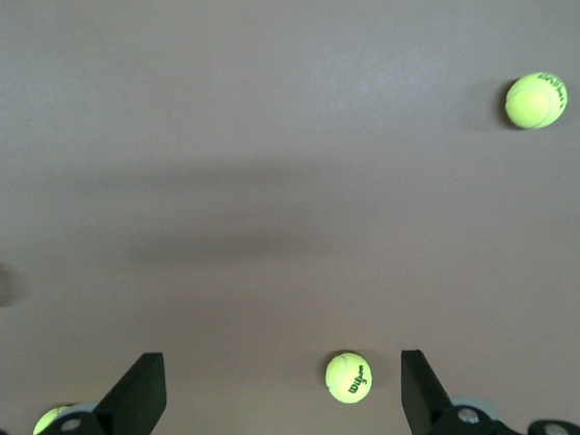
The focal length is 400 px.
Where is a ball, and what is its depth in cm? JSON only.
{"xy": [348, 378], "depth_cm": 56.8}
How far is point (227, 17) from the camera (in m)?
0.511
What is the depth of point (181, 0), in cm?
50.7
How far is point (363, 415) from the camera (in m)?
0.651
